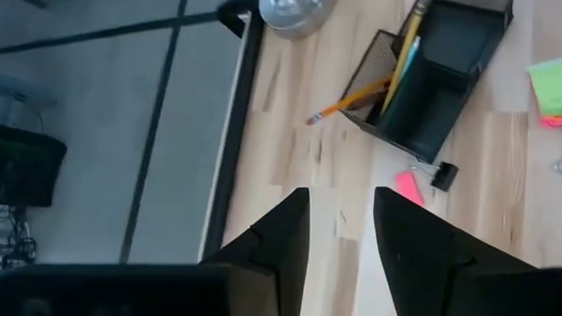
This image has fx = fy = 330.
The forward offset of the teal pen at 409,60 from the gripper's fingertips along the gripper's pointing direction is 26 centimeters.
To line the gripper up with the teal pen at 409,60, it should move 9 centimeters to the right and 2 centimeters up.
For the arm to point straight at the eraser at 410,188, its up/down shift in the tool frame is 13 centimeters down.
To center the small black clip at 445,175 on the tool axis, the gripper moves 15 centimeters to the right and 11 centimeters down.
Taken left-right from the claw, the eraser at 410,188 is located 11 centimeters to the right.
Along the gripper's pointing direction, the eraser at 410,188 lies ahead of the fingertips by 27 centimeters.
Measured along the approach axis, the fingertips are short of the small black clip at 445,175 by 26 centimeters.
